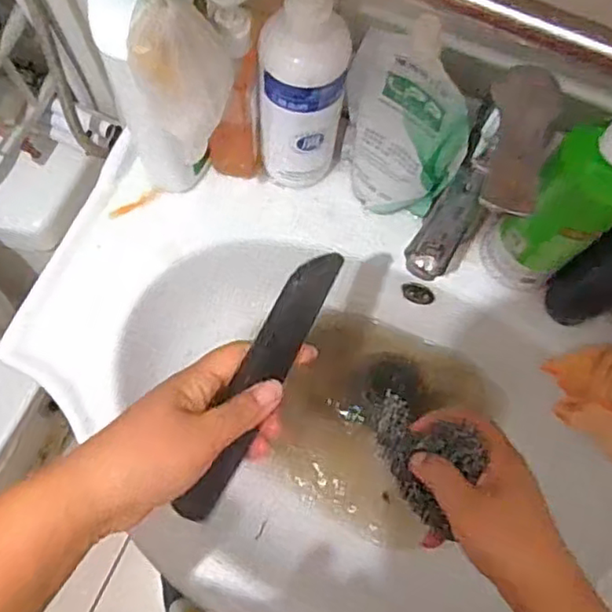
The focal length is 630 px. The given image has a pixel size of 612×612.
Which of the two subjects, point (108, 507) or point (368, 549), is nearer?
point (108, 507)

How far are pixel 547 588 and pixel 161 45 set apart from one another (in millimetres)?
374

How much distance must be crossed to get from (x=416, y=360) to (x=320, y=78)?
30.8 centimetres

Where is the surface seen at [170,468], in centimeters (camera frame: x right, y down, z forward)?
(-7.1, 8.5, 32.7)

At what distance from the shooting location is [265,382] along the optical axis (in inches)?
14.32

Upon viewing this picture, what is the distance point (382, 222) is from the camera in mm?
564

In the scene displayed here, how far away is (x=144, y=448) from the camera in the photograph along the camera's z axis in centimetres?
32.6

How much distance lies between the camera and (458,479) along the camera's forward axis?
0.401 meters

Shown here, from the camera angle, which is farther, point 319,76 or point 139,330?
point 139,330

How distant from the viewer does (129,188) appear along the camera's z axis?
56.4 centimetres

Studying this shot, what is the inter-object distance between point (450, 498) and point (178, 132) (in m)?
0.287

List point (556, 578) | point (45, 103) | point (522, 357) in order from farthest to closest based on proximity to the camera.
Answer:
point (45, 103) → point (522, 357) → point (556, 578)

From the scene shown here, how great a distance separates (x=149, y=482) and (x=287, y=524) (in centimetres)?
26.7

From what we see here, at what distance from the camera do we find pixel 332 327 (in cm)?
64.0

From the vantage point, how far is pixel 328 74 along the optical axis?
43.0 centimetres

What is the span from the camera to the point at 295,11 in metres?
0.398

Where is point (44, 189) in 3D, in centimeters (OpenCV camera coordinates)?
(-33.9, -15.1, 79.6)

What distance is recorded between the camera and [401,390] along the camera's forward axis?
25.06 inches

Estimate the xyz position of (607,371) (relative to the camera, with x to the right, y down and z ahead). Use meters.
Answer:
(0.244, 0.053, 0.521)

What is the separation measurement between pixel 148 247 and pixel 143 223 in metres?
0.024

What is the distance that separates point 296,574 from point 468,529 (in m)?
0.203

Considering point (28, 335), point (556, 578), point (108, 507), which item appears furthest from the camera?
point (28, 335)

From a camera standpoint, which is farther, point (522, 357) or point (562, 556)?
point (522, 357)
